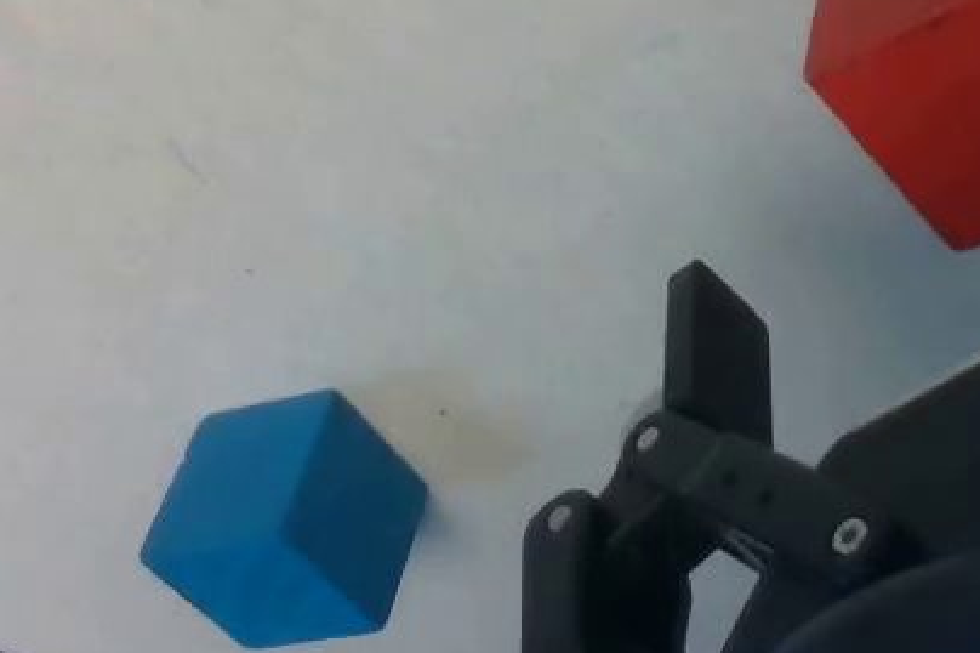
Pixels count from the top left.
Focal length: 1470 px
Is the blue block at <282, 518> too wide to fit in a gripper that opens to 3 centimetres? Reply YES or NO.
YES
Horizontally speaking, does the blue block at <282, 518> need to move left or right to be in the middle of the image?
Right
